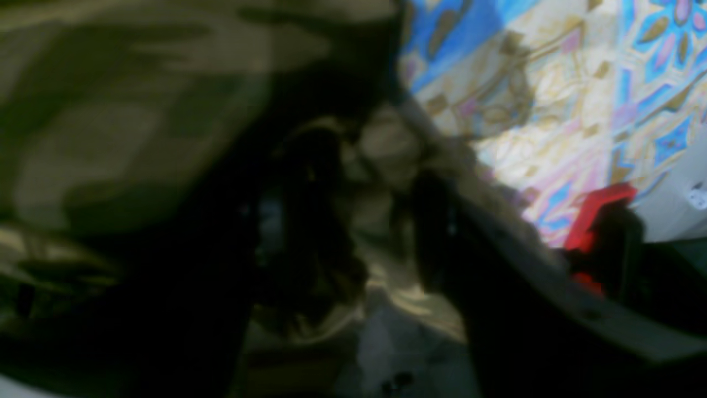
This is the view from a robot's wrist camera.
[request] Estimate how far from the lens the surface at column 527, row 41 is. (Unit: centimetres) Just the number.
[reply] 11
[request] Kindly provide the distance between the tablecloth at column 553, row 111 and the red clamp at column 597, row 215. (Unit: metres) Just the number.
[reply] 0.11
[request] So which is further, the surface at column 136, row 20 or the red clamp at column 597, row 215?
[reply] red clamp at column 597, row 215
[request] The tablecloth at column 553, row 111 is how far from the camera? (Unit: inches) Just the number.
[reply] 5
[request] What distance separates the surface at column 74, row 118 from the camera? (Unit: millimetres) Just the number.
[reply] 92
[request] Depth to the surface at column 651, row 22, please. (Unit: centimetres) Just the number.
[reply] 12
